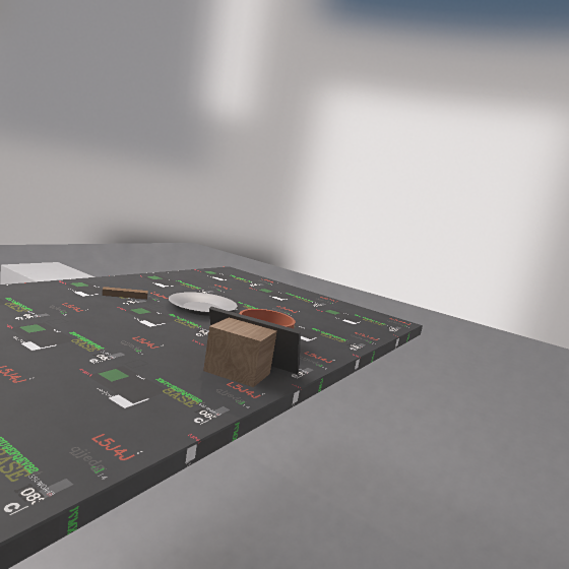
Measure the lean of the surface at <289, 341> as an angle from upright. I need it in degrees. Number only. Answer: 22
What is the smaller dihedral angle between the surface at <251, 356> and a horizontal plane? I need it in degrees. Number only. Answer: 90
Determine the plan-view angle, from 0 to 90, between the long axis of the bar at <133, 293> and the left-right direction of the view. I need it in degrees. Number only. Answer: 15
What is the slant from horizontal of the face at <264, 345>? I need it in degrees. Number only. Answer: 89
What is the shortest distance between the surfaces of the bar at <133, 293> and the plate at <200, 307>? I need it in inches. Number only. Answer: 2.1
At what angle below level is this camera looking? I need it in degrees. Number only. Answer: 12
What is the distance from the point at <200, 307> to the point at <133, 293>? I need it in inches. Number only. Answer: 6.3
